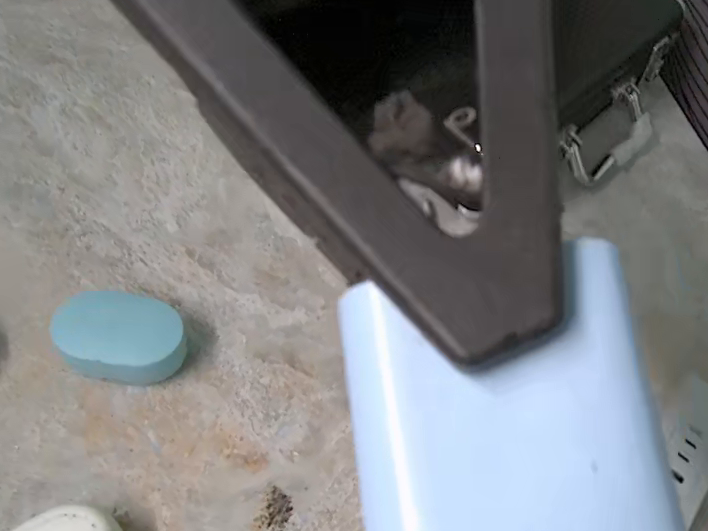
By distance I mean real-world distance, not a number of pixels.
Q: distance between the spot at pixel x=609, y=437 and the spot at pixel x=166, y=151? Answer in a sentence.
The spot at pixel x=609, y=437 and the spot at pixel x=166, y=151 are 46.8 cm apart.

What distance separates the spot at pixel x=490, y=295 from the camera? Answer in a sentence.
The spot at pixel x=490, y=295 lies at roughly 8.4 cm from the camera.

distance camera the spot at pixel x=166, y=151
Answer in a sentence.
The distance from the camera to the spot at pixel x=166, y=151 is 51.8 cm.

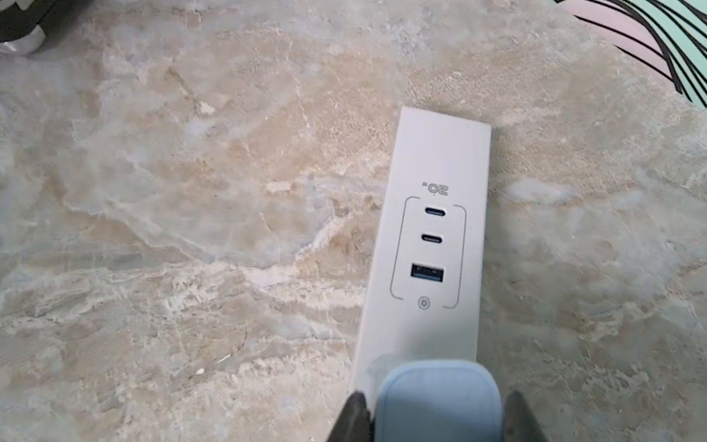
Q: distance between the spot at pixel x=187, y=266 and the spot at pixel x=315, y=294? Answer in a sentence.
The spot at pixel x=187, y=266 and the spot at pixel x=315, y=294 are 5.6 cm apart.

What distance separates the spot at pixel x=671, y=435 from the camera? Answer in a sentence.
The spot at pixel x=671, y=435 lies at roughly 17.9 cm from the camera.

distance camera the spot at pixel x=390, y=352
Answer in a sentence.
The distance from the camera to the spot at pixel x=390, y=352 is 16.2 cm.

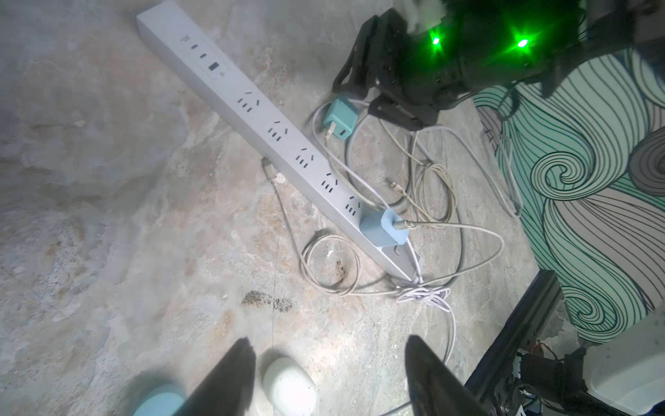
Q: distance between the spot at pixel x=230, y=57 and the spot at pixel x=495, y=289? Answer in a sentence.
The spot at pixel x=230, y=57 and the spot at pixel x=495, y=289 are 59.8 cm apart.

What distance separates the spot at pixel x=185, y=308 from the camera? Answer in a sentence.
The spot at pixel x=185, y=308 lies at roughly 23.1 cm from the camera.

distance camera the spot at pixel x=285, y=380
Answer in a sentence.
The distance from the camera to the spot at pixel x=285, y=380 is 23.6 cm.

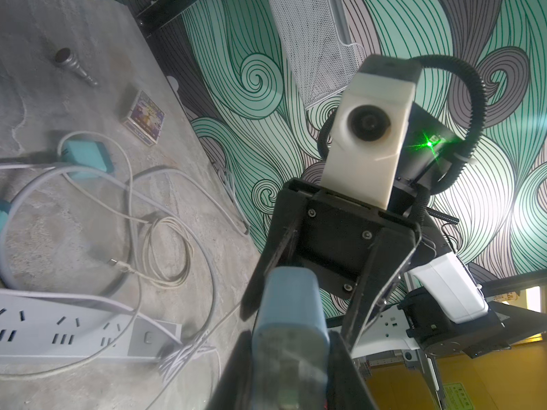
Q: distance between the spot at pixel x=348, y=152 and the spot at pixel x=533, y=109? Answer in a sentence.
The spot at pixel x=348, y=152 and the spot at pixel x=533, y=109 are 71.0 cm apart.

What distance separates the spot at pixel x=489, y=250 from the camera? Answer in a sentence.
The spot at pixel x=489, y=250 lies at roughly 66.0 cm from the camera.

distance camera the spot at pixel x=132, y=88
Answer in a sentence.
The distance from the camera to the spot at pixel x=132, y=88 is 45.3 cm.

